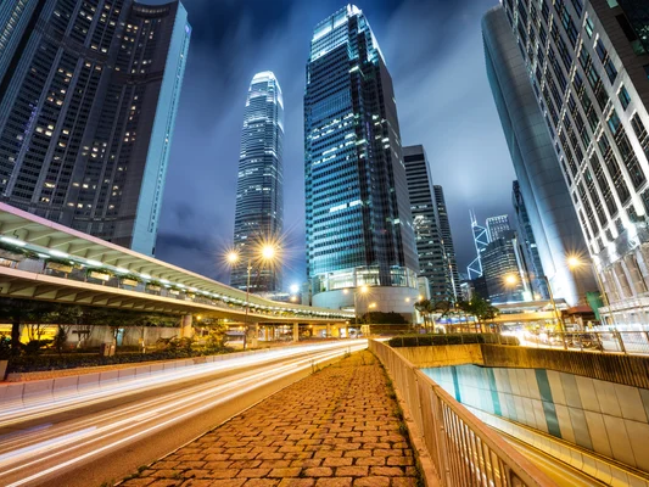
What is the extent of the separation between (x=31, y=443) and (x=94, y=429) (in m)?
1.28

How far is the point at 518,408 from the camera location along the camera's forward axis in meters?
17.3

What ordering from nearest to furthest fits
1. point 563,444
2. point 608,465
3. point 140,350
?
point 608,465 < point 563,444 < point 140,350

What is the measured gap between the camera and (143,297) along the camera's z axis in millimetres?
25275

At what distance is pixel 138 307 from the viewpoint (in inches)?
1190

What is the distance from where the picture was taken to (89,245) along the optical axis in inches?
798

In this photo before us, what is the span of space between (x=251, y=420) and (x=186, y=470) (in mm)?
2992

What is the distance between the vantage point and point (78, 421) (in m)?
8.77

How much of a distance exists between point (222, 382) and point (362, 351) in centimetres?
2057

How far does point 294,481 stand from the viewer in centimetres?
416

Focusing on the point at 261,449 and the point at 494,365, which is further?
the point at 494,365

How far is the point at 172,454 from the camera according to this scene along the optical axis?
17.9 ft

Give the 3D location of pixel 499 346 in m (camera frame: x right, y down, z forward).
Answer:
(12.14, 7.13, 20.10)

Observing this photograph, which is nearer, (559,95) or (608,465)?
(608,465)

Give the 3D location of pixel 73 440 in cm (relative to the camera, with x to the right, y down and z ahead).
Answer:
(-595, 467, 697)

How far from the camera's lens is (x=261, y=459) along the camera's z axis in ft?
16.6

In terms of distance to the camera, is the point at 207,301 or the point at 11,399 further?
the point at 207,301

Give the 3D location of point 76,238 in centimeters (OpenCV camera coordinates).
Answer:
(-1617, -35, 1911)

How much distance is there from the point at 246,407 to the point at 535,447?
15330 millimetres

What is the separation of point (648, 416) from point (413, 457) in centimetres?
1169

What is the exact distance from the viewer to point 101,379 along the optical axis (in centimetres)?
1496

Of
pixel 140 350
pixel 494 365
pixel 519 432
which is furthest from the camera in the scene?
pixel 140 350

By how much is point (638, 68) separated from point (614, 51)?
2956mm
